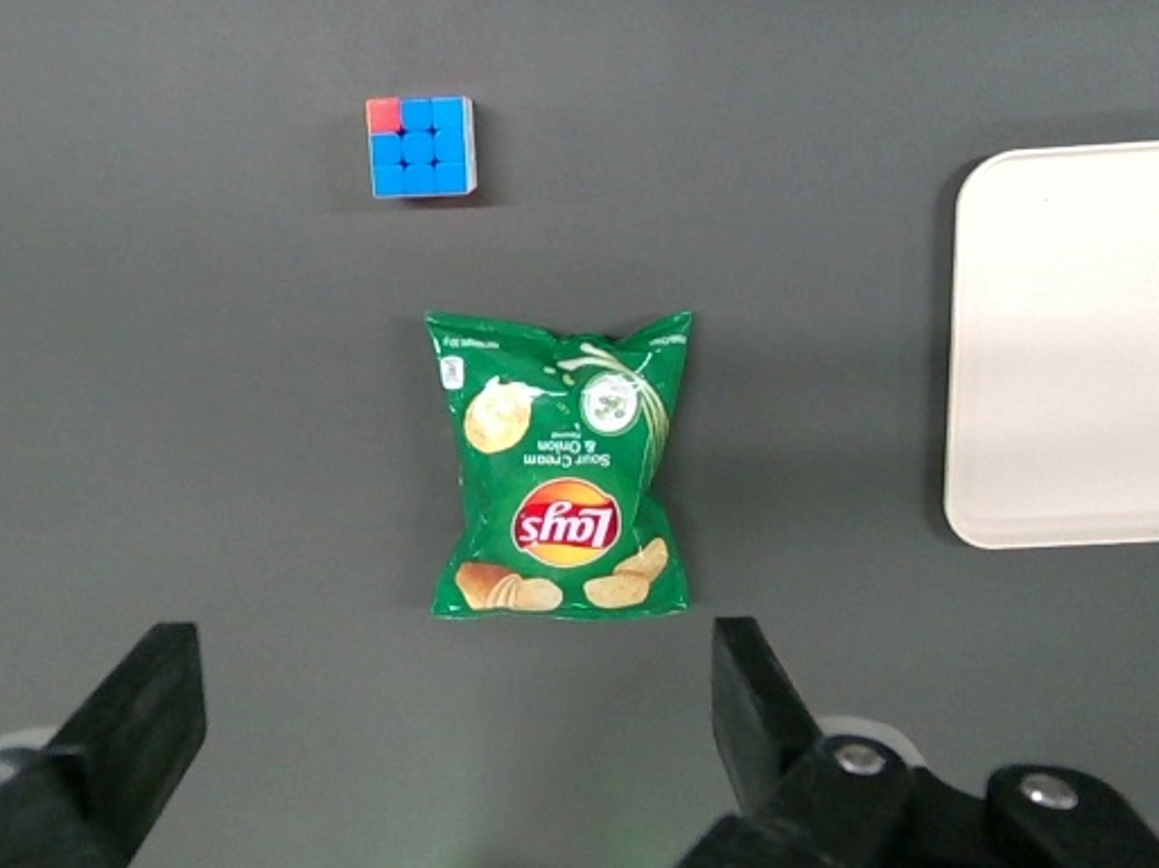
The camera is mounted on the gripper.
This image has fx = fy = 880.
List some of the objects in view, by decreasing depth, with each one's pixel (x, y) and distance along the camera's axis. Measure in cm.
green chip bag: [561, 441], 52.9 cm
rubik's cube: [419, 148], 49.4 cm

